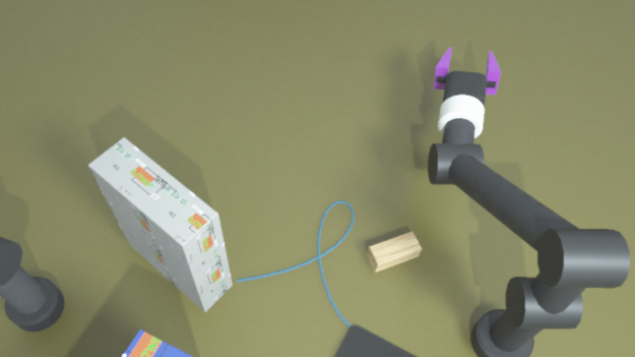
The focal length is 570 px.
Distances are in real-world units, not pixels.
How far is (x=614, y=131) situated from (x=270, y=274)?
0.655 meters

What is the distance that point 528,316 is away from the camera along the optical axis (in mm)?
639

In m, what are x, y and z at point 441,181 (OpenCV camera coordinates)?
(0.175, 0.005, 0.812)

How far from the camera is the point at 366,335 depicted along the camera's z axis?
0.788 m

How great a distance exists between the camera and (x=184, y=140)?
96.2cm

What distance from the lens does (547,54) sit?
3.660 feet

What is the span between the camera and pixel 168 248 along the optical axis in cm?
67.9

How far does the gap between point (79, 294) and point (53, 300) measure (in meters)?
0.047

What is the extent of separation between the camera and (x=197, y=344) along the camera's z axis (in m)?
0.775

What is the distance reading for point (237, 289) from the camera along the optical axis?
823 mm

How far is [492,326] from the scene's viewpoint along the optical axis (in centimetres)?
76.7

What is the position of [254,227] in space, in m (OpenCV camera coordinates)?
(-0.098, 0.076, 0.880)

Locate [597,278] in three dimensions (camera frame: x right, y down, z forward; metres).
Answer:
(0.273, 0.097, 0.560)

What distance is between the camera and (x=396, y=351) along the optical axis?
2.552ft
